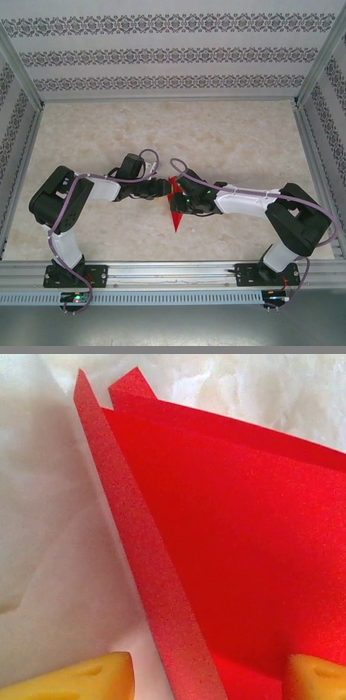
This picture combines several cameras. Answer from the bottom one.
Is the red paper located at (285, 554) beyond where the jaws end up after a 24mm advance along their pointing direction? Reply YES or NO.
NO
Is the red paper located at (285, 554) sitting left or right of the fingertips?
right
